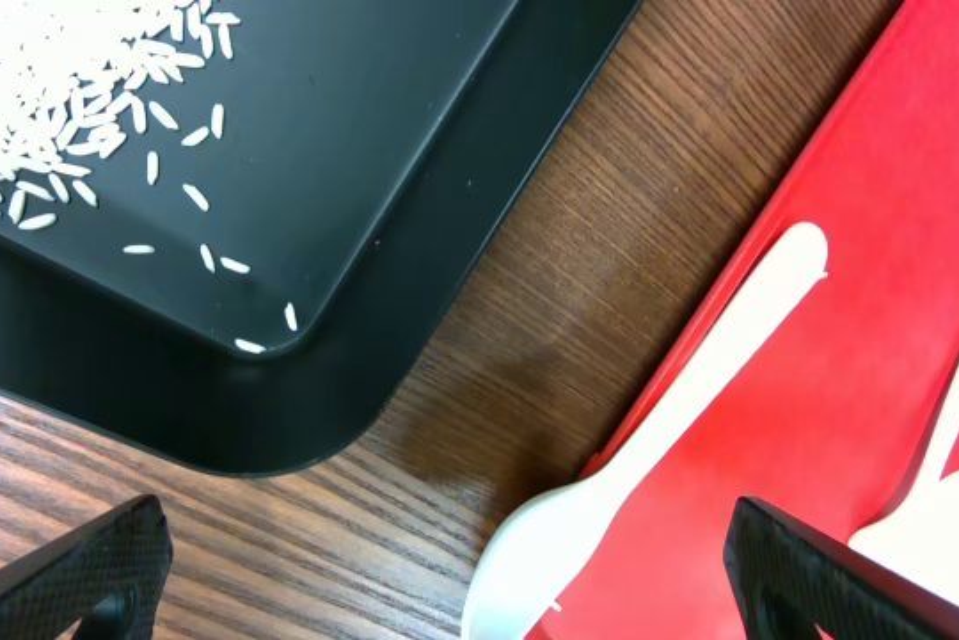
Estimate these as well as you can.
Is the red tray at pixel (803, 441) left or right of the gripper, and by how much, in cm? 12.7 to the right
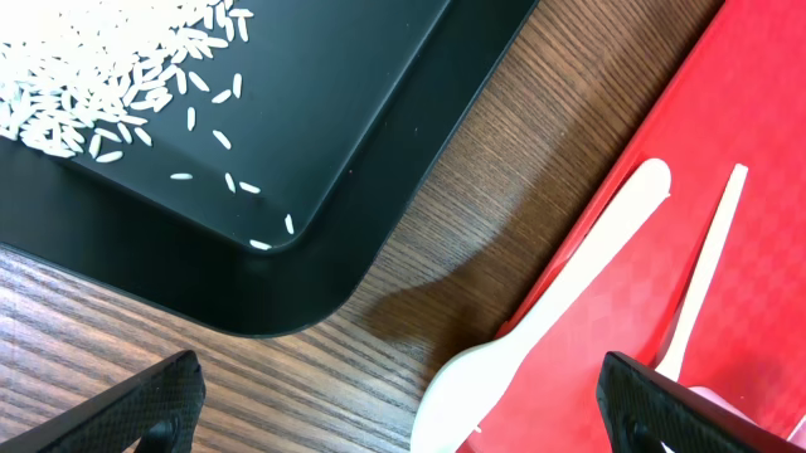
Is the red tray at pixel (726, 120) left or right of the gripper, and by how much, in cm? 15.0 to the right
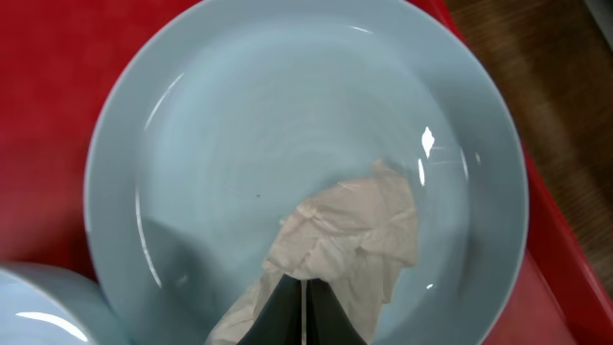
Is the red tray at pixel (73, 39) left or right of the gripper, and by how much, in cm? 10.5 to the left
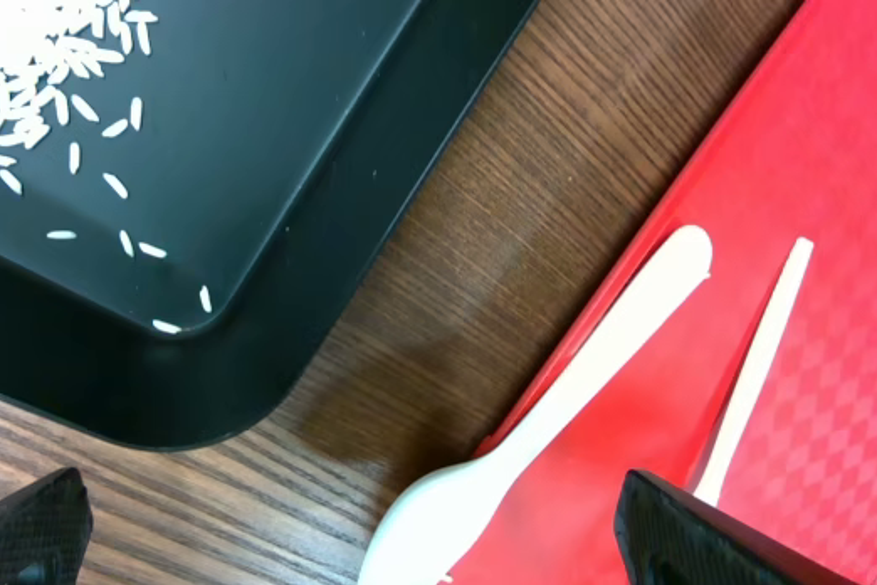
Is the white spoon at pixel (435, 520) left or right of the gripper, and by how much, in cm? 2.2 to the right
